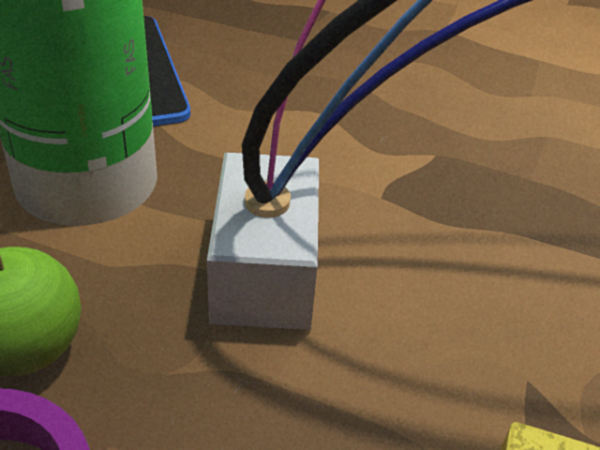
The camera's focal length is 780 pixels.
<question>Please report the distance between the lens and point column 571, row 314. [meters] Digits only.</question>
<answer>0.428</answer>
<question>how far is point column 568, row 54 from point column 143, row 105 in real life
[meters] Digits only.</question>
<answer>0.378</answer>
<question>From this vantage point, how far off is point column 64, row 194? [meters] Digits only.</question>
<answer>0.442</answer>
